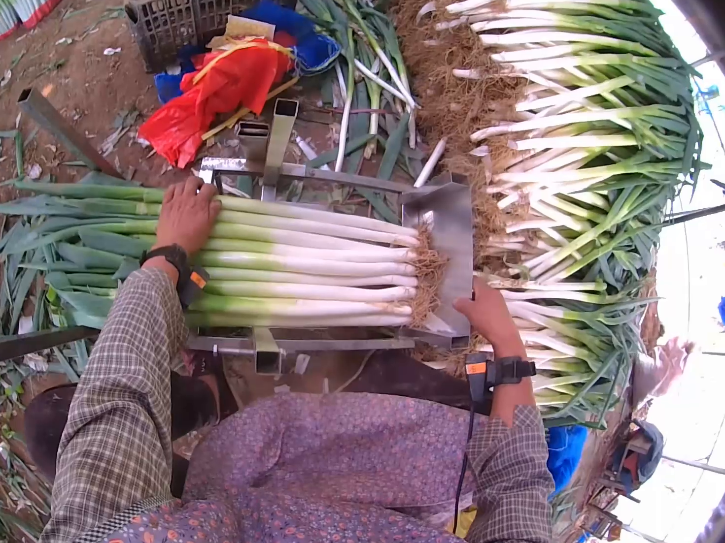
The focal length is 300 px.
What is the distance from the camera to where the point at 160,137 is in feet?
1.877

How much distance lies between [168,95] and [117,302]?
2.237 feet

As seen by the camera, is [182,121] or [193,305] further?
[182,121]

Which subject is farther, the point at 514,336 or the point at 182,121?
the point at 182,121

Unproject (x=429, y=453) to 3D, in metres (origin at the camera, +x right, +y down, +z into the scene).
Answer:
(0.108, 0.267, 0.384)

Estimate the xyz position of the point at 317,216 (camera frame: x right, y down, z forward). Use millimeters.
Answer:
(-78, -96, 520)

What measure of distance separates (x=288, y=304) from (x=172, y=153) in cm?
51.4

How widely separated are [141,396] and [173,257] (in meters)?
0.218

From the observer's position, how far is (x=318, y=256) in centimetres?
50.1

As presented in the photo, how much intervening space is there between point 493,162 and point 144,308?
25.61 inches

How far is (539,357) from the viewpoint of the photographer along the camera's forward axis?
2.305 feet

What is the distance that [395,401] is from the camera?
428 millimetres

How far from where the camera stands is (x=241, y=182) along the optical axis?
67.4 centimetres

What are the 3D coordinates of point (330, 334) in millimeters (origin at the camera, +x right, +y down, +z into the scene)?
(-75, 153, 721)

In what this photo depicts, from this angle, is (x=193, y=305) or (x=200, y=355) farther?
(x=200, y=355)

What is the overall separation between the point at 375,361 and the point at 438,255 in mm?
316

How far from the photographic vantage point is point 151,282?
27.8cm

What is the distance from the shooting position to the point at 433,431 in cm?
39.9

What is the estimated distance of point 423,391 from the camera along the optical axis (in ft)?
1.802

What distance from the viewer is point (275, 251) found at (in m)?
0.480

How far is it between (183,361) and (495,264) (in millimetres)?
815
